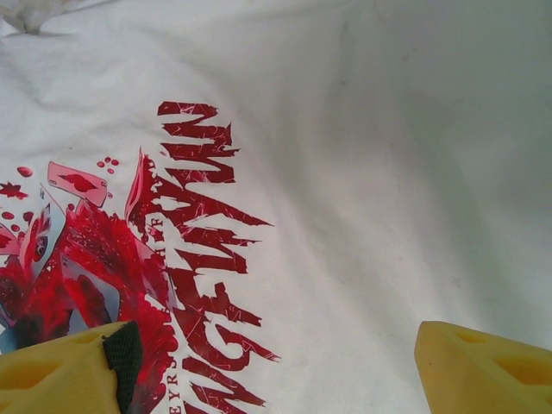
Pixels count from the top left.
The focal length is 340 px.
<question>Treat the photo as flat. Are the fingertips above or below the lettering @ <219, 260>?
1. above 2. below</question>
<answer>2.</answer>
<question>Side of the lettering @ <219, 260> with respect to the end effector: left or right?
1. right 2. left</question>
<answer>2.</answer>
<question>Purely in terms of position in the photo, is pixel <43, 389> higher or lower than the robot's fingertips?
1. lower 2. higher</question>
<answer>1.</answer>
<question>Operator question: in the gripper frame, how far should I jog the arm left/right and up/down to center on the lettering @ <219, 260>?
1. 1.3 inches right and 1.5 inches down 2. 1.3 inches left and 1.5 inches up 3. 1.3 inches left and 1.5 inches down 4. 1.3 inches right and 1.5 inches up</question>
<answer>3.</answer>
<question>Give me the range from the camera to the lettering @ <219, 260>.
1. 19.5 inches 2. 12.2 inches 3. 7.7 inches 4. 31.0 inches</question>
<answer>3.</answer>
